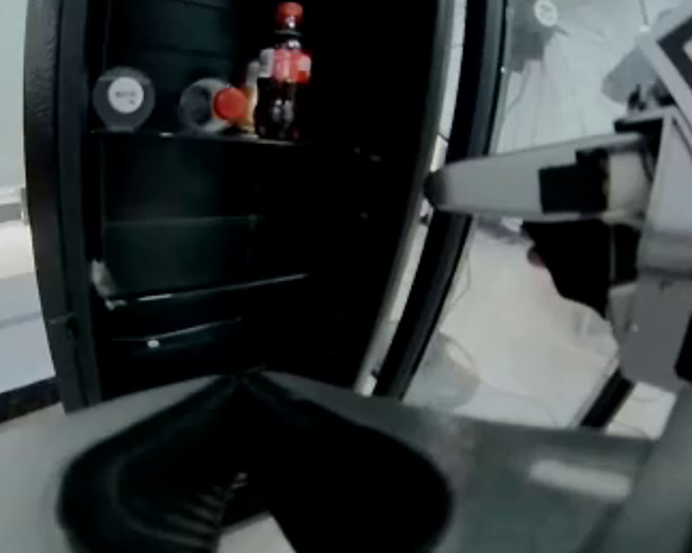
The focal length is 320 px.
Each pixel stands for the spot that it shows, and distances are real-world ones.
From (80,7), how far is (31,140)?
8.5cm

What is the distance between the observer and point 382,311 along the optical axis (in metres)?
0.433

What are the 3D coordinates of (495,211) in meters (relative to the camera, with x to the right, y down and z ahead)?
(0.071, -0.028, 0.155)

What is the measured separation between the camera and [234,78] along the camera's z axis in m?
0.447

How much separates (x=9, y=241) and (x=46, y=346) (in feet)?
0.841

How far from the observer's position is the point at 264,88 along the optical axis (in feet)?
1.082

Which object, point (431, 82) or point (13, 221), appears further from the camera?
point (13, 221)

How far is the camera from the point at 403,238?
39.2 centimetres

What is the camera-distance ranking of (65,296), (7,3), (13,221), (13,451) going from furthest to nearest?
1. (13,221)
2. (7,3)
3. (65,296)
4. (13,451)

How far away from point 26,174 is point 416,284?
0.375m

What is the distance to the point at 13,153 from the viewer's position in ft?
1.336

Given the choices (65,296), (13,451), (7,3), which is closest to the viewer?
(13,451)

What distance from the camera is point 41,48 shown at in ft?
0.306

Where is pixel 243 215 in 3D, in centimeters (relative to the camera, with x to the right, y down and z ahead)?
(-18.5, -11.1, 56.9)

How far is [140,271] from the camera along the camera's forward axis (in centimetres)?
45.3

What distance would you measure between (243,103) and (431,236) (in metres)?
0.238

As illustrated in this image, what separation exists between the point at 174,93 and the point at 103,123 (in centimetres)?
23.8

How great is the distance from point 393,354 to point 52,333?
0.362m

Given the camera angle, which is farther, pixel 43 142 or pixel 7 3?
pixel 7 3

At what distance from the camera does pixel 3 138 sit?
0.374 metres

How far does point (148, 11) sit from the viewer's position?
30.0 centimetres

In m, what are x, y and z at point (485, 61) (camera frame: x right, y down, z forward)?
(0.146, -0.192, 0.277)

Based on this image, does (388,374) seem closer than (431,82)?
No
